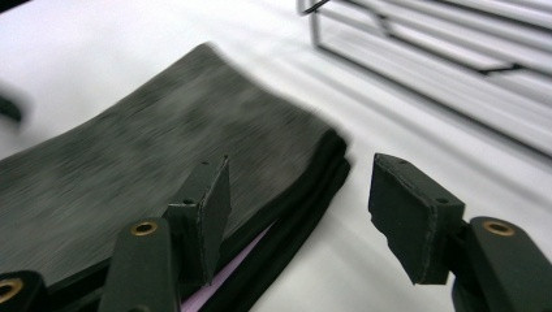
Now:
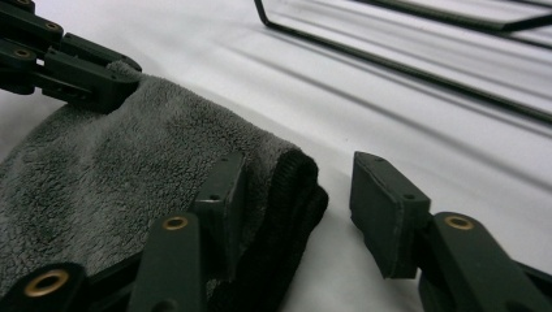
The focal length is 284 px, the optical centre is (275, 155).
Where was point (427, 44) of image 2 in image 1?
[437, 77]
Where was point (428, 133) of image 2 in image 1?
[429, 138]
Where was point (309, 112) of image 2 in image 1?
[343, 113]
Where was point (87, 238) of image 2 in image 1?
[182, 170]
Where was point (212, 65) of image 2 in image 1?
[271, 70]
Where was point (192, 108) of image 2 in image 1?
[261, 96]
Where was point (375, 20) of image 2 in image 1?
[401, 54]
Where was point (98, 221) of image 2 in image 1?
[190, 161]
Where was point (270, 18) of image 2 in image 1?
[319, 41]
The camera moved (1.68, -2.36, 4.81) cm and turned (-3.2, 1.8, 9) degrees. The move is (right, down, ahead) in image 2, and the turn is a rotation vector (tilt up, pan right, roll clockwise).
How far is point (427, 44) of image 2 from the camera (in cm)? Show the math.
In image 1: (437, 77)
Lens distortion: small
Corrected for the turn = (437, 77) rotated by (3.2, -1.8, -9) degrees = (413, 37)
Shift in x = 413 - 427 = -14 px
Pixels from centre = 413 - 275 = 138 px
Depth = (focal length * move right - pixels from centre * move ahead) / shift = (284 * 1.68 - 138 * 4.81) / (-14) = (477.12 - 663.78) / (-14) = -186.66 / (-14) = 13.3 cm
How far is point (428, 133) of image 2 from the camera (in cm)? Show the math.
In image 1: (429, 138)
Lens distortion: small
Corrected for the turn = (429, 138) rotated by (3.2, -1.8, -9) degrees = (413, 99)
Shift in y = 99 - 133 = -34 px
Pixels from centre = 99 - 155 = -56 px
Depth = (focal length * move down - pixels from centre * move ahead) / shift = (284 * (-2.36) - (-56) * 4.81) / (-34) = (-670.24 - (-269.36)) / (-34) = -400.88 / (-34) = 11.8 cm
